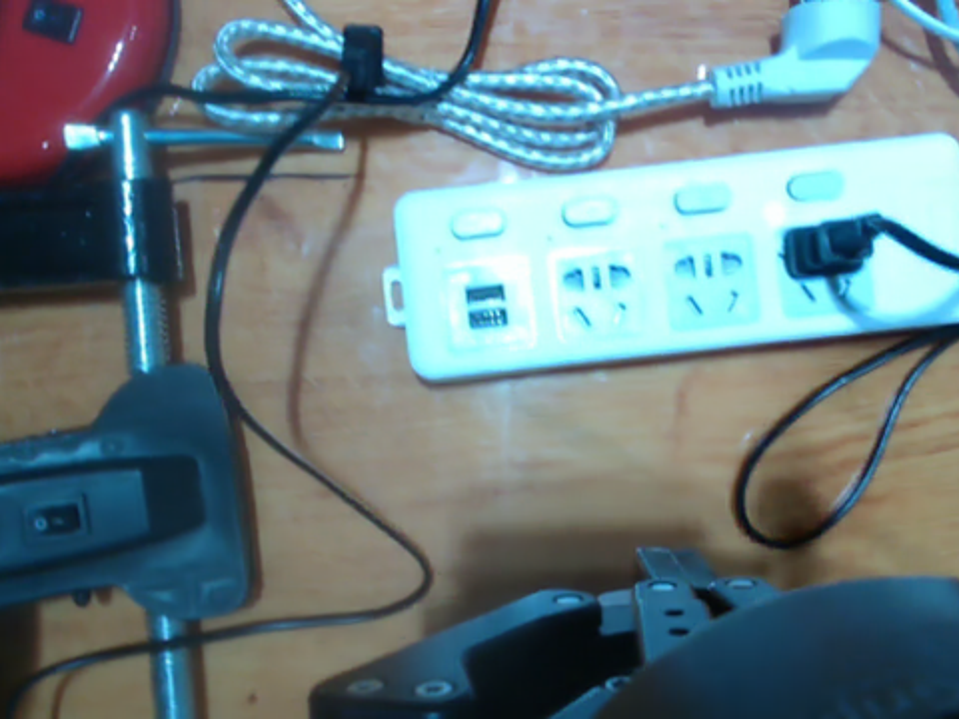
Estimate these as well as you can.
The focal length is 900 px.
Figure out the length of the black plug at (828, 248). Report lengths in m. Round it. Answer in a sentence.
The maximum extent of the black plug at (828, 248) is roughly 0.03 metres.
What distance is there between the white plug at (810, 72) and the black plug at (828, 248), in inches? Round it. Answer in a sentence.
The white plug at (810, 72) and the black plug at (828, 248) sit about 3 inches from each other.
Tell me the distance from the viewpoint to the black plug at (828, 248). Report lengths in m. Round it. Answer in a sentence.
In this image, the depth of the black plug at (828, 248) is roughly 0.31 metres.
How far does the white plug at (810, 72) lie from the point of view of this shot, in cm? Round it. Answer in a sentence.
From the viewpoint of this photo, the white plug at (810, 72) is 34 centimetres away.
